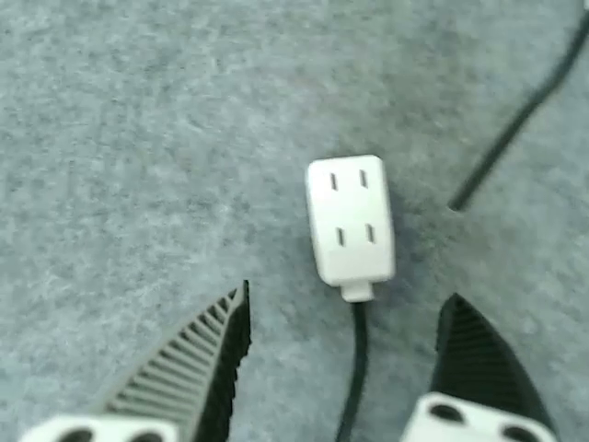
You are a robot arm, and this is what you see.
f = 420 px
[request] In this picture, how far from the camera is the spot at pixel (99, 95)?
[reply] 16.2 centimeters
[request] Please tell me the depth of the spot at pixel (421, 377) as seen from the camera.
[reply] 16.4 centimeters
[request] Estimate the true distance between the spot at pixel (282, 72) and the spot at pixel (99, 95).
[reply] 7.2 centimeters
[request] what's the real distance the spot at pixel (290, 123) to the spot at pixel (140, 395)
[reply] 11.6 centimeters
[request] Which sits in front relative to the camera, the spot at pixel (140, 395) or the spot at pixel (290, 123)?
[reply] the spot at pixel (140, 395)
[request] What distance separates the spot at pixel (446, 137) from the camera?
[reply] 17.0 centimeters
